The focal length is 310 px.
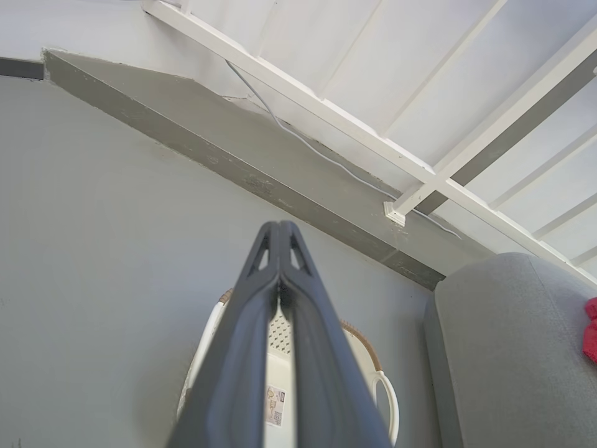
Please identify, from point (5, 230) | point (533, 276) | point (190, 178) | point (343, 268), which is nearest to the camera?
point (5, 230)

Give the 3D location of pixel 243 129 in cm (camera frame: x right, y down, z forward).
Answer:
(-15.8, -27.4, 85.0)

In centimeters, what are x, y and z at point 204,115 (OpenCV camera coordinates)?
(-25.5, -29.6, 78.9)

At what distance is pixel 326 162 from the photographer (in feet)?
3.230

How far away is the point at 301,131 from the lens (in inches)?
42.79

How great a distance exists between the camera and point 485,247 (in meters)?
1.235

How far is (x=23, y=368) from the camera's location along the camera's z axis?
36.1 cm

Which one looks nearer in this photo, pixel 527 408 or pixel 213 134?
pixel 527 408

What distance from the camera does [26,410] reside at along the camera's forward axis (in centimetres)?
34.0

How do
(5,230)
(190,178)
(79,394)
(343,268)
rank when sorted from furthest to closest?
1. (343,268)
2. (190,178)
3. (5,230)
4. (79,394)

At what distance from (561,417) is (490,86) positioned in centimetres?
88.7

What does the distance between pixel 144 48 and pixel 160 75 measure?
0.078 meters

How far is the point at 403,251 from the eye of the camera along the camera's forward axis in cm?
89.4

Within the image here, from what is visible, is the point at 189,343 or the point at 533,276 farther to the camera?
the point at 533,276

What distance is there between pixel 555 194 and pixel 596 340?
0.865 m

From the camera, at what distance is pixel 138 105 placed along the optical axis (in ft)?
2.235

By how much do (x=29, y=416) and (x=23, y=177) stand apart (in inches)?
15.95

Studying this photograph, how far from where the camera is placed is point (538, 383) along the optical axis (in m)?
0.497

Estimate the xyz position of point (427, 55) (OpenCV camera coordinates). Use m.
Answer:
(0.380, -0.499, 0.903)

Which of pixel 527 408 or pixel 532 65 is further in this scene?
pixel 532 65

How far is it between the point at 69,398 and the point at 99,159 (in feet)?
1.525

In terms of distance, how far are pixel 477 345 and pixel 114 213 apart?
74.7 cm

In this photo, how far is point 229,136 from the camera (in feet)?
2.580
